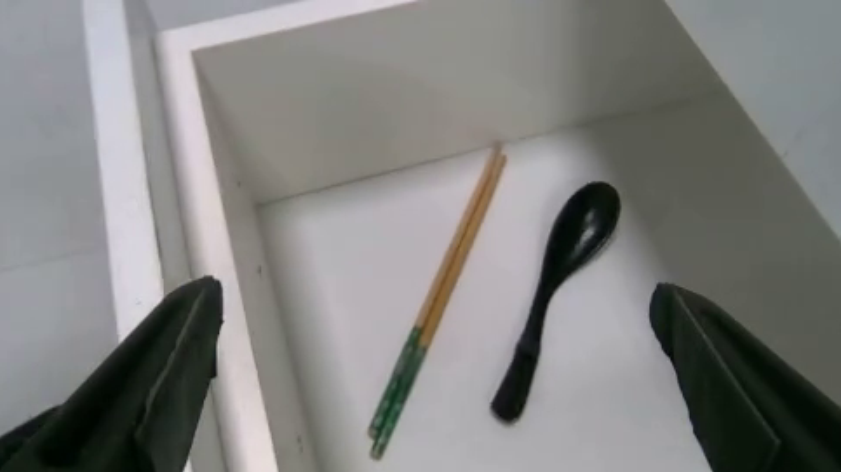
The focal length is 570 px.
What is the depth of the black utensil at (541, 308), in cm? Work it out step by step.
Actual size ≈ 16.9 cm
Edge pixels: (491, 409), (605, 184)
Size in the image = √((605 - 491)² + (409 - 184)²) = 252 px
Depth = focal length · actual size / size in the image = 570 · 16.9 / 252 = 38.2 cm
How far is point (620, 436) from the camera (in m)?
0.336
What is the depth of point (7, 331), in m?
0.796
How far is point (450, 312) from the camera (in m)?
0.377
